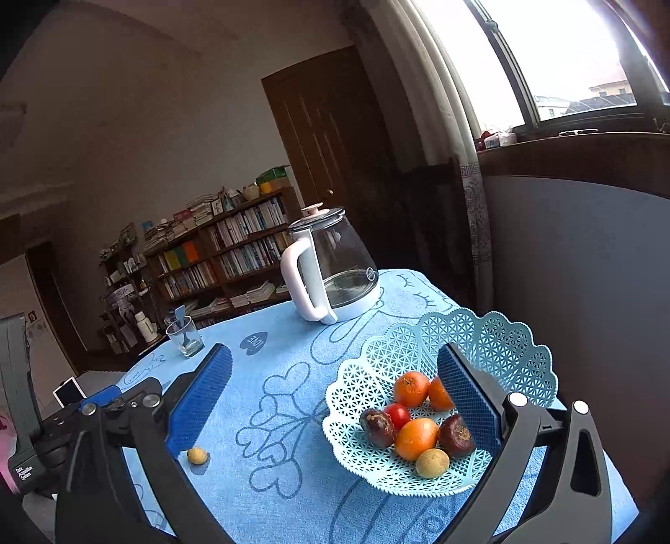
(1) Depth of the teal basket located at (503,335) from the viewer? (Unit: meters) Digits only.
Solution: 0.223
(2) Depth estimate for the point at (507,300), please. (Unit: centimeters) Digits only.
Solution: 96.9
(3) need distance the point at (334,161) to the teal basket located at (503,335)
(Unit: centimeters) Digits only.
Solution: 187.1
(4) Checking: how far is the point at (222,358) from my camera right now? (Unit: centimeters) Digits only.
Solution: 10.6
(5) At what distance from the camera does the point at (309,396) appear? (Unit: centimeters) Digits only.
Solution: 29.9
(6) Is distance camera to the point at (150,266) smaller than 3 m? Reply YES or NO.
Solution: YES
